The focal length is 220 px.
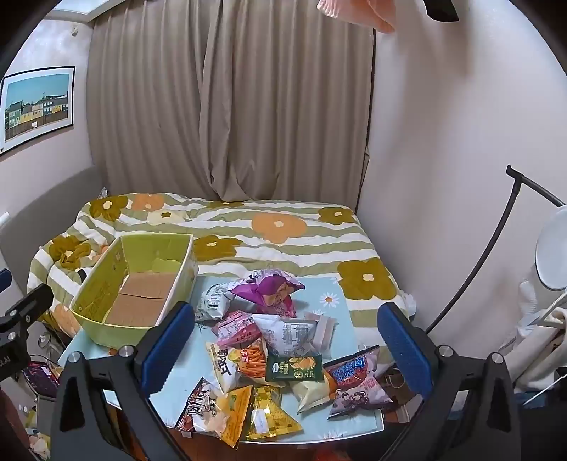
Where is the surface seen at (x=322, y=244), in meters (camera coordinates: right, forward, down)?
(0.185, 1.051, 0.013)

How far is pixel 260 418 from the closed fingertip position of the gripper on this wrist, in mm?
249

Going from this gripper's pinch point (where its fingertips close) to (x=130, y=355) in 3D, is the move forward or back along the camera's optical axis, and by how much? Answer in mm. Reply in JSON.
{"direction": "back", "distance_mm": 64}

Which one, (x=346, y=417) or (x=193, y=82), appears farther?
(x=193, y=82)

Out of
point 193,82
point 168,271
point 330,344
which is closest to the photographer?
point 330,344

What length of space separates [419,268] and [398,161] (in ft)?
1.99

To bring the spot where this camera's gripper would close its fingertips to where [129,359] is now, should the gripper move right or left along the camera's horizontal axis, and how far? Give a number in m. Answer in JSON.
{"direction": "left", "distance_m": 0.064}

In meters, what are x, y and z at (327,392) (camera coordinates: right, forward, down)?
(0.071, 0.288, 0.244)

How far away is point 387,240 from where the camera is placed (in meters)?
1.17

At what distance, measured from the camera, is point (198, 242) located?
1.02 meters

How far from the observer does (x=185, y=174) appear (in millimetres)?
1468

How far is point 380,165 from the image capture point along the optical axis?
125.1 cm

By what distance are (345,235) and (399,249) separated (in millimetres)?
309

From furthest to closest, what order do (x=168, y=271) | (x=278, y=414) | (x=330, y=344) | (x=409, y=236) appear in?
(x=409, y=236) > (x=168, y=271) > (x=330, y=344) > (x=278, y=414)

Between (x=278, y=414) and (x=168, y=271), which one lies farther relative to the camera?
(x=168, y=271)

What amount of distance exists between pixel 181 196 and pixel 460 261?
67.14 inches

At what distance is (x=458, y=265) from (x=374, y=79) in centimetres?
144.7

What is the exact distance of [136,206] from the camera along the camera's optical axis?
46.90 inches

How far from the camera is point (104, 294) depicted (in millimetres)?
399

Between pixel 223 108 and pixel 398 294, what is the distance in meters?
1.45

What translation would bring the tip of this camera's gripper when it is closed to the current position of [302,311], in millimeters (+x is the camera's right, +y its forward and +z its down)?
(44, 380, 132)

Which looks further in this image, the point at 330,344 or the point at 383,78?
the point at 383,78

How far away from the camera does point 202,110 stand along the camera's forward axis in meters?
1.19

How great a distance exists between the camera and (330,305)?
52.3 centimetres

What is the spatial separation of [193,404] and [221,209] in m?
1.19

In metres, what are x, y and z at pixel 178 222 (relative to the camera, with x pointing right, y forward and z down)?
(-0.609, 1.151, -0.111)

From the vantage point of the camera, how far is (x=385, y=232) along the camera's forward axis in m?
1.20
